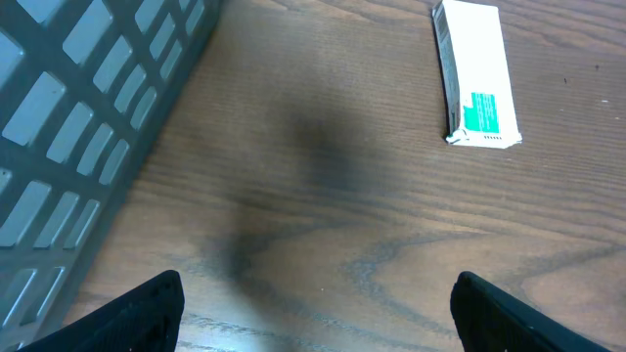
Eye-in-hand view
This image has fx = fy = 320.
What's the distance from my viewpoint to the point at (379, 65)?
26.7cm

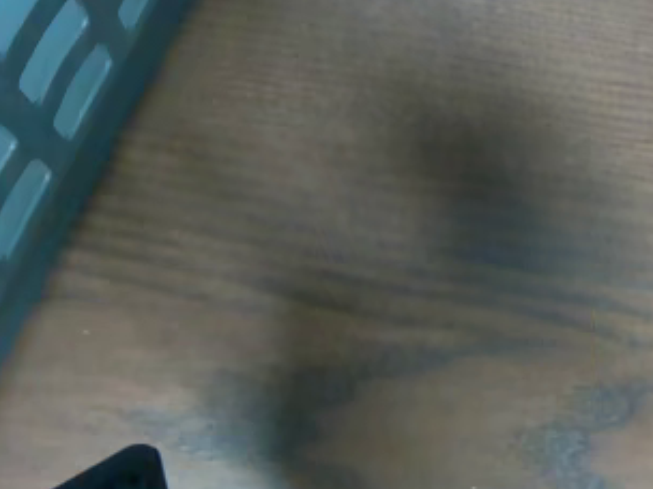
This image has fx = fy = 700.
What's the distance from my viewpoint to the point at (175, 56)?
25.6cm

